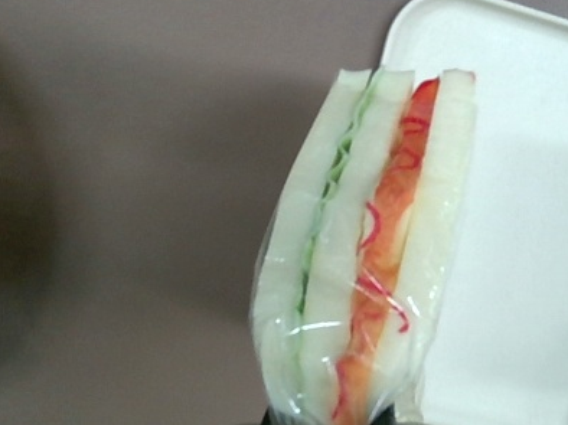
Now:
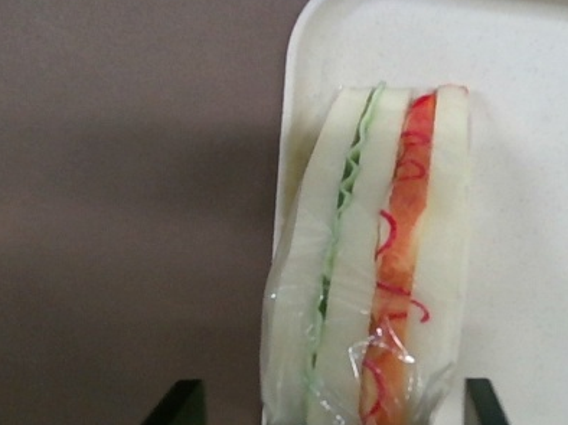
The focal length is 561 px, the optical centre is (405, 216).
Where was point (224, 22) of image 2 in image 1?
[340, 2]
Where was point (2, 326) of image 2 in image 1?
[133, 196]
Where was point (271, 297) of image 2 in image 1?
moved
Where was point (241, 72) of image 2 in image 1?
[346, 39]
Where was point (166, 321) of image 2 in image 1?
[260, 207]
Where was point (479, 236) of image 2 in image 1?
[488, 173]
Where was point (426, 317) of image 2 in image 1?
moved
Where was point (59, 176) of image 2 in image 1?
[199, 92]
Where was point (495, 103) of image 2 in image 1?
[513, 87]
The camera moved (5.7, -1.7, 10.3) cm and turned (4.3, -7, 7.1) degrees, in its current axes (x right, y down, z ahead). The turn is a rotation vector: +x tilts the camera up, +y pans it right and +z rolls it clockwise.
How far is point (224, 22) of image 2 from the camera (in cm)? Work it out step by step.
Same point in image 1: (340, 2)
Lens distortion: small
Corrected for the turn = (340, 2) rotated by (-4.3, 7, -7.1) degrees = (387, 56)
Disparity in x = 387 - 224 = 163 px
Pixels from centre = 387 - 405 = -18 px
Depth = (focal length * move right - pixels from centre * move ahead) / disparity = (561 * 5.7 - (-18) * 10.3) / 163 = (3197.7 - (-185.4)) / 163 = 3383.1 / 163 = 20.8 cm
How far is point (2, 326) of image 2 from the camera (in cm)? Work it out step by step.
Same point in image 1: (133, 196)
Lens distortion: small
Corrected for the turn = (133, 196) rotated by (-4.3, 7, -7.1) degrees = (215, 266)
Disparity in x = 215 - 2 = 213 px
Pixels from centre = 215 - 405 = -190 px
Depth = (focal length * move right - pixels from centre * move ahead) / disparity = (561 * 5.7 - (-190) * 10.3) / 213 = (3197.7 - (-1957)) / 213 = 5154.7 / 213 = 24.2 cm
